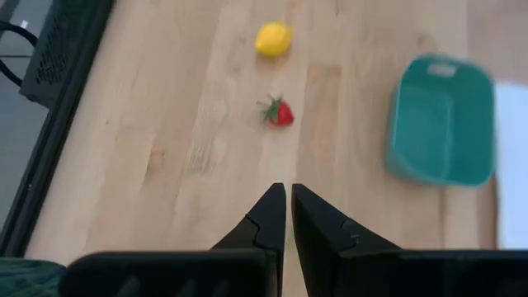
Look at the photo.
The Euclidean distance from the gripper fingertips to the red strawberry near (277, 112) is 23.1 cm.
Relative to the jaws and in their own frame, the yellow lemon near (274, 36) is 0.1 cm to the left, 7.7 cm up and 28.3 cm forward.
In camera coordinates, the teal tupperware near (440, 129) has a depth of 35.8 cm.
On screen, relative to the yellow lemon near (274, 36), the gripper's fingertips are lower.
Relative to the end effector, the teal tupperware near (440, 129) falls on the right.
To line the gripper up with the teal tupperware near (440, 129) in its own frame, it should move 22.5 cm to the right and 3.9 cm down.
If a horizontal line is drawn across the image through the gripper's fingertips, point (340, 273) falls below it.
